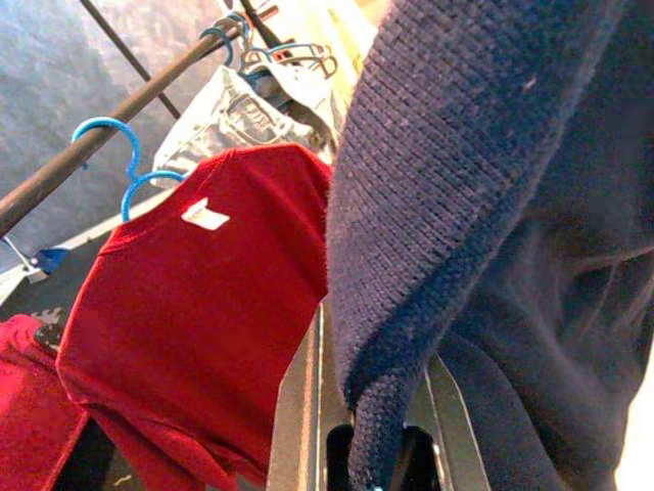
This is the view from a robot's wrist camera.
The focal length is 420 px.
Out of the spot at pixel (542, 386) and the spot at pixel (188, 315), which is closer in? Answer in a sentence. Between the spot at pixel (542, 386) and the spot at pixel (188, 315), the one closer to the camera is the spot at pixel (542, 386).
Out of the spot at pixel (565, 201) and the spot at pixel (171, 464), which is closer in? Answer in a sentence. Between the spot at pixel (565, 201) and the spot at pixel (171, 464), the one closer to the camera is the spot at pixel (565, 201).
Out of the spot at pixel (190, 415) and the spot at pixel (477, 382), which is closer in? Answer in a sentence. Between the spot at pixel (190, 415) and the spot at pixel (477, 382), the one closer to the camera is the spot at pixel (477, 382).
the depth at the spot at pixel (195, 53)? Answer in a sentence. Measured from the camera, the spot at pixel (195, 53) is 24.4 inches away.
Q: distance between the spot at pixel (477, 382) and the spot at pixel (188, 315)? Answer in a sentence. Between the spot at pixel (477, 382) and the spot at pixel (188, 315), the distance is 17.3 inches.
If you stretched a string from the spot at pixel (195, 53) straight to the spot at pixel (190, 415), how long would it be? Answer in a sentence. The distance from the spot at pixel (195, 53) to the spot at pixel (190, 415) is 20.0 inches.
